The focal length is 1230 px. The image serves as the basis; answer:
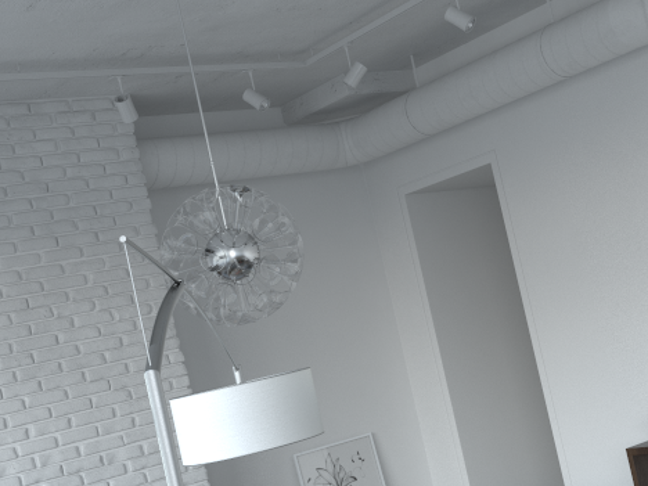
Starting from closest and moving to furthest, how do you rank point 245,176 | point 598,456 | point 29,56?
point 29,56, point 598,456, point 245,176

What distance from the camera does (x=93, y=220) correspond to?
7.10 meters

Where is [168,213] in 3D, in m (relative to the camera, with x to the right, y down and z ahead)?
(-0.99, -0.19, 8.02)

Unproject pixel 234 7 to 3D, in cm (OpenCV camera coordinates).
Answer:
(-43, -114, 606)

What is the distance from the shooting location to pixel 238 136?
25.9ft

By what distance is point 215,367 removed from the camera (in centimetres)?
799

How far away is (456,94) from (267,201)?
2647 mm

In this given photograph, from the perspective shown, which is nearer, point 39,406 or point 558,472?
point 39,406

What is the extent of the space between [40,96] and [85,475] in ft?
6.88

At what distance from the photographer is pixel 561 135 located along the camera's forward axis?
7.24m

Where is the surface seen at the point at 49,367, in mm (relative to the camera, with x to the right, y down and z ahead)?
(-1463, 670, 6800)

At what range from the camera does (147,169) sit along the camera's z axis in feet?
24.5

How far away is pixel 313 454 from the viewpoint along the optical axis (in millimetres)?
8224

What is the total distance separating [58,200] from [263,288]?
232 centimetres

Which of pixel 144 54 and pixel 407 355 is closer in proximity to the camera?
pixel 144 54

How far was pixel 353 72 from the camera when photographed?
22.5 ft

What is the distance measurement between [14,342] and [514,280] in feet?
12.4

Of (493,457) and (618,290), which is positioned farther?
(493,457)

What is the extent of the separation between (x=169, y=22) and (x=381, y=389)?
11.5 feet

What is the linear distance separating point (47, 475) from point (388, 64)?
10.8ft

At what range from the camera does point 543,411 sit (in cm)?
889

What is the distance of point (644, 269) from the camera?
6.83 metres

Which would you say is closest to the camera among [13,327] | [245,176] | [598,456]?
[13,327]
